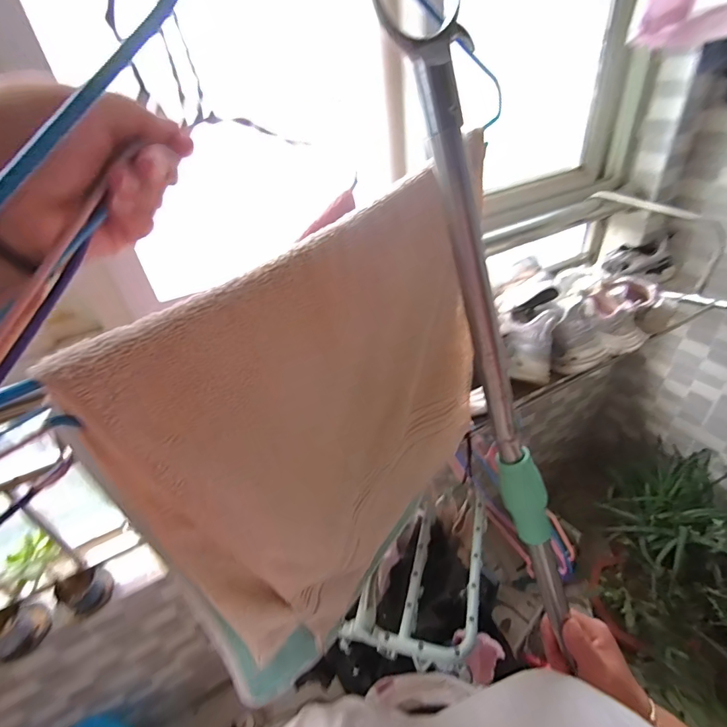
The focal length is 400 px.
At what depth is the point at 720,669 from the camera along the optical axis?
1.01m

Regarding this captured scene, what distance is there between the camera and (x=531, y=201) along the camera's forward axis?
1.22m

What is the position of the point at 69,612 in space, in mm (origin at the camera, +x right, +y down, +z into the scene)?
(-640, 541, 858)

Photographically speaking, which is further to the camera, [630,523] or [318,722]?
[630,523]

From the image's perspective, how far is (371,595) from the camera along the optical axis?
614 mm

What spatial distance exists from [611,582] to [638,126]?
130.5cm

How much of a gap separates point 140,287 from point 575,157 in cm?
115.1

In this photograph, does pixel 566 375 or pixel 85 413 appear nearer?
pixel 85 413

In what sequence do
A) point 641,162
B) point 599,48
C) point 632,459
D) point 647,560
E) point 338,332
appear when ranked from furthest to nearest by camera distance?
point 632,459 > point 647,560 > point 641,162 > point 599,48 > point 338,332

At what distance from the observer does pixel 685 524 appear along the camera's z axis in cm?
124.4

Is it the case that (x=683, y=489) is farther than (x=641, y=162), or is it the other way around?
(x=683, y=489)

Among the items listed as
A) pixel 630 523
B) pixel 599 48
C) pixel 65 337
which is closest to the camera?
pixel 65 337

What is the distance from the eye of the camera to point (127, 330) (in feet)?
0.50

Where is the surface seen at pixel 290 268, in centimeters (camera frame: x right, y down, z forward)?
(-3.7, -4.8, 20.1)

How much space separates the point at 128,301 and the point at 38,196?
22.92 inches

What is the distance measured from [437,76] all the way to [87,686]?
5.092 ft

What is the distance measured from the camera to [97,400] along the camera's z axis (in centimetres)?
14.7

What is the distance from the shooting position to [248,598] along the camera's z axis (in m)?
0.28

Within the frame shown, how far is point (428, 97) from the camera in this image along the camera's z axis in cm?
19.6

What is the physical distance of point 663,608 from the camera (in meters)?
1.12

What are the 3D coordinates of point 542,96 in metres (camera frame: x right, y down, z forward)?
(0.509, -0.760, 1.124)

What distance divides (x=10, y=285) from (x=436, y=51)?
21.9 cm

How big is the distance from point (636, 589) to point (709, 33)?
140.7 cm
